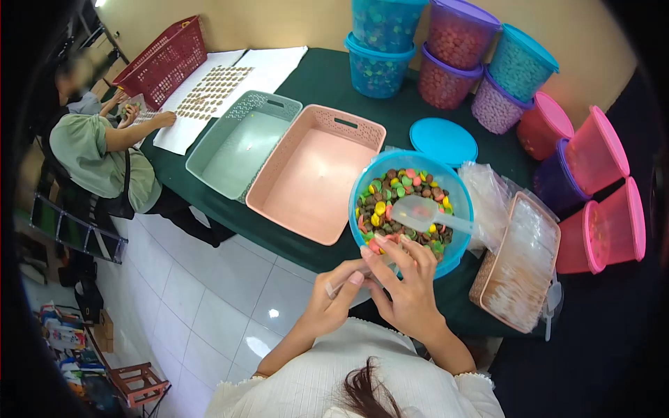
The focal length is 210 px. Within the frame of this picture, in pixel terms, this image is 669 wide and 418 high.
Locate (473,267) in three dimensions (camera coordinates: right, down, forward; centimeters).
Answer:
(33.6, 16.4, 44.3)

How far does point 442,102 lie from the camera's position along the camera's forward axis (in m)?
0.57

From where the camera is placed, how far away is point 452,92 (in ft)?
1.73

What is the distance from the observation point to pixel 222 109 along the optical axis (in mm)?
666

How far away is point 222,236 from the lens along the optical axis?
122.0 centimetres

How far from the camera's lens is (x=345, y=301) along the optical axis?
0.21 m

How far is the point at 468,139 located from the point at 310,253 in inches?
21.01

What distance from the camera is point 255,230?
1.678ft

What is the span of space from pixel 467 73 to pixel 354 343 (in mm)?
709

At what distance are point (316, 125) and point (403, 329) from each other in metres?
0.55

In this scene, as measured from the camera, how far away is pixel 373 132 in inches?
20.74

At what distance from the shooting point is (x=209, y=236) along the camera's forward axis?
1.17 m

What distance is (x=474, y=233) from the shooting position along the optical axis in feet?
1.27

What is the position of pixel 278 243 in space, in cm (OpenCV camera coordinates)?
(-14.9, 10.1, 49.8)

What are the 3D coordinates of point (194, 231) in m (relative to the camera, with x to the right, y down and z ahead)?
(-0.880, 0.177, 1.066)

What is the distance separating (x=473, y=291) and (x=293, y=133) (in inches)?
23.49

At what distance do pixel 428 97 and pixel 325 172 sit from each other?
0.43m

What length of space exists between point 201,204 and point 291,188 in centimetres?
28.6
